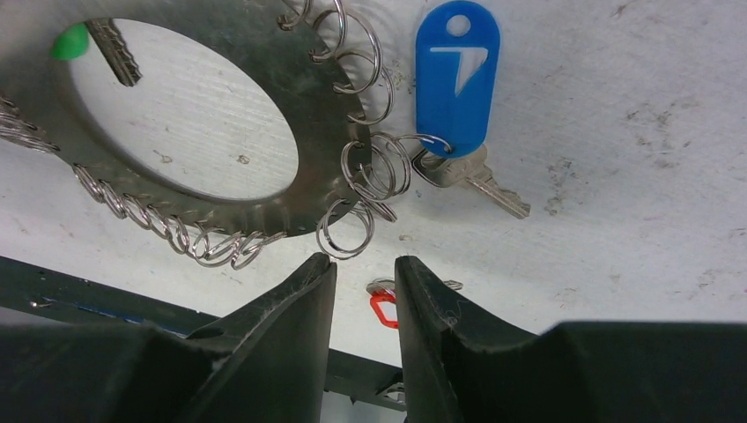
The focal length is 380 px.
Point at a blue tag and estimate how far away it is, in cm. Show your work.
Location: (454, 53)
Opposite edges: (416, 74), (494, 83)
Apparent size = √((494 - 416)² + (83 - 74)²) = 79 px
Physical size ≈ 2.2 cm
Distance = focal length × physical size / apparent size = 380 × 2.2 / 79 = 10.6 cm
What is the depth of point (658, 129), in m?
0.112
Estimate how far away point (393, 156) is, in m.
0.138
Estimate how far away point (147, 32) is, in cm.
11.6
